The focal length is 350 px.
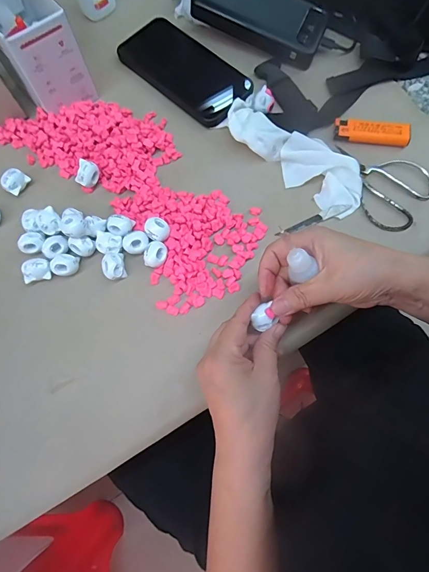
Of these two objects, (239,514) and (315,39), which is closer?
(239,514)

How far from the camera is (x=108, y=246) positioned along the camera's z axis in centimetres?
34.8

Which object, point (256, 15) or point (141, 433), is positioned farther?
point (256, 15)

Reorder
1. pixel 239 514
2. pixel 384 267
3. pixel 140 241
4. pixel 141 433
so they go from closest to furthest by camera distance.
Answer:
pixel 239 514 < pixel 384 267 < pixel 141 433 < pixel 140 241

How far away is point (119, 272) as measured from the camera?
13.54 inches

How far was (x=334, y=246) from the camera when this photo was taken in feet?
0.895

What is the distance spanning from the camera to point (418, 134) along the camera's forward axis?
1.295ft

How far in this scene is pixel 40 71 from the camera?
363mm

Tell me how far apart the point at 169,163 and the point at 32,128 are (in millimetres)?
158

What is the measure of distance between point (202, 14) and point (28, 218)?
31.2 centimetres

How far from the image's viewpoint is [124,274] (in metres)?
0.351

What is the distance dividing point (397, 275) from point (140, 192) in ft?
0.860

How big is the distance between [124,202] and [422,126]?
347mm

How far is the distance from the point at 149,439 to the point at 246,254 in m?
0.198

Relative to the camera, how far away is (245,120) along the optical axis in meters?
0.385

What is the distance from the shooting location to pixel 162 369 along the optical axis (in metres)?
0.331

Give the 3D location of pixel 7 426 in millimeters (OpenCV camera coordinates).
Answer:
(-184, 126, 312)

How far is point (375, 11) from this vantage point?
422 millimetres

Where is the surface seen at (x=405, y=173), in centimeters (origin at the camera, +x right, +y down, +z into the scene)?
(20.7, -12.1, 37.7)

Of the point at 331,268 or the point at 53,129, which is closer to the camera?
the point at 331,268

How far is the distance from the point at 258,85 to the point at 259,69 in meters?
0.019

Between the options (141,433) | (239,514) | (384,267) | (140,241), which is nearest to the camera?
(239,514)

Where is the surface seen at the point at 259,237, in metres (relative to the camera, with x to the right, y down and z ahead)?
(0.047, -0.049, 0.363)
